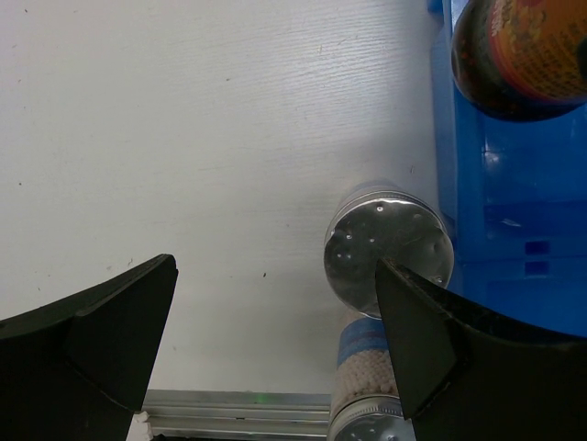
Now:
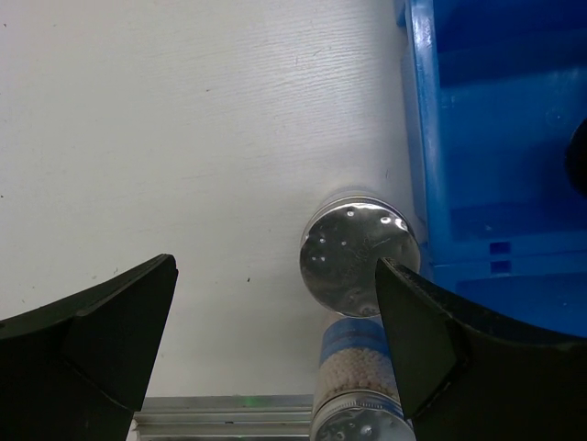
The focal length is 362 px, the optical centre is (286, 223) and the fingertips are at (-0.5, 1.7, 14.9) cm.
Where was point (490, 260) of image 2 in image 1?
[525, 260]
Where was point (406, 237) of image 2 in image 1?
[440, 235]
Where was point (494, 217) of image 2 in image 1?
[533, 215]
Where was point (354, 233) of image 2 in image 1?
[384, 230]
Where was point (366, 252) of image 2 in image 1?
[395, 250]
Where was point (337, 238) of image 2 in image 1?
[364, 235]
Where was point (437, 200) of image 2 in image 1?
[469, 196]
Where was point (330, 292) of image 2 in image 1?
[355, 291]
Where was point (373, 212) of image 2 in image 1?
[405, 208]
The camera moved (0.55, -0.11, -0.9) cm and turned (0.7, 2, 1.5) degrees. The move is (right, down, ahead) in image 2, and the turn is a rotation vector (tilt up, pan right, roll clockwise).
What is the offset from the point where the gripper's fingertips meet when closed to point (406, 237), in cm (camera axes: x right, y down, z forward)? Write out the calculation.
Same point in image 1: (440, 235)
Lens distortion: small
Corrected for the turn = (440, 235) rotated by (-0.7, -2, -1.5) degrees = (426, 235)
Shift in x = 426 - 406 = 20 px
Pixels from centre = 426 - 286 = 140 px
Depth = (focal length × move right - pixels from centre × move ahead) / shift = (362 × 0.55 - 140 × (-0.9)) / 20 = (199.1 - (-126)) / 20 = 325.1 / 20 = 16.3 cm
Right of the camera = (x - centre x) × depth / focal length = (406 - 286) × 16.3 / 362 = 5.4 cm
Down from the camera = (y - centre y) × depth / focal length = (237 - 223) × 16.3 / 362 = 0.6 cm
Offset = (right, down, depth) - fingertips = (5.4, 0.6, 16.3) - (-0.5, 1.7, 14.9) = (5.9, -1.1, 1.4) cm
Between the fingers? no
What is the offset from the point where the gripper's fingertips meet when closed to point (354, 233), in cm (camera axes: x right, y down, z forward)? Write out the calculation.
Same point in image 1: (384, 230)
Lens distortion: small
Corrected for the turn = (384, 230) rotated by (-0.7, -2, -1.5) degrees = (371, 232)
Shift in x = 371 - 354 = 17 px
Pixels from centre = 371 - 286 = 85 px
Depth = (focal length × move right - pixels from centre × move ahead) / shift = (362 × 0.55 - 85 × (-0.9)) / 17 = (199.1 - (-76.5)) / 17 = 275.6 / 17 = 16.2 cm
Right of the camera = (x - centre x) × depth / focal length = (354 - 286) × 16.2 / 362 = 3.0 cm
Down from the camera = (y - centre y) × depth / focal length = (233 - 223) × 16.2 / 362 = 0.4 cm
Offset = (right, down, depth) - fingertips = (3.0, 0.4, 16.2) - (-0.5, 1.7, 14.9) = (3.5, -1.3, 1.3) cm
Between the fingers? no
